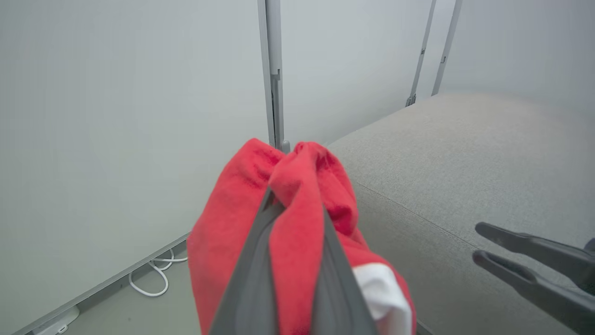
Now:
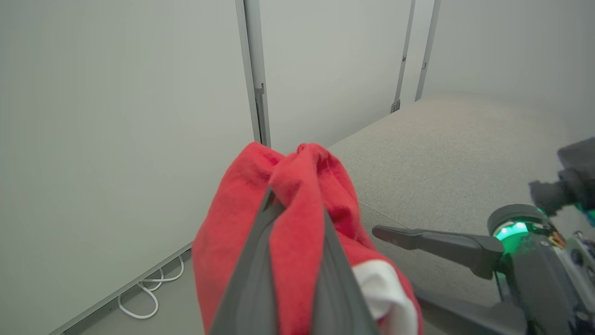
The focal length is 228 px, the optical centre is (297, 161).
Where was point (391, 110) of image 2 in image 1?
[406, 103]
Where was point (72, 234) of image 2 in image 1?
[88, 209]
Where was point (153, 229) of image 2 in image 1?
[165, 209]
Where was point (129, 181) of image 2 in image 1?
[145, 160]
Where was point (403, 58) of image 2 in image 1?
[422, 51]
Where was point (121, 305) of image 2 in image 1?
[131, 282]
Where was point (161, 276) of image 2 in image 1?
[171, 256]
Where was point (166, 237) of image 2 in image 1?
[178, 218]
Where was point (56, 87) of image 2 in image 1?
[77, 62]
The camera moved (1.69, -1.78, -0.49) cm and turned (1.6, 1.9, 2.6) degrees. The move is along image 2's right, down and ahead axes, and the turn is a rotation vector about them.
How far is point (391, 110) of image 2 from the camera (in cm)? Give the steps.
Match in image 1: (406, 103)
Lens distortion: small
Corrected for the turn = (406, 103) rotated by (-1.6, -1.9, -2.6) degrees = (394, 106)
Disparity in y = 106 − 110 = -4 px, too small to triangulate
Estimated depth ≈ 149.8 cm
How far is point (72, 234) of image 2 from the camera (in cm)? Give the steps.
Match in image 1: (88, 209)
Lens distortion: too large to triangulate
Estimated depth ≈ 47.6 cm
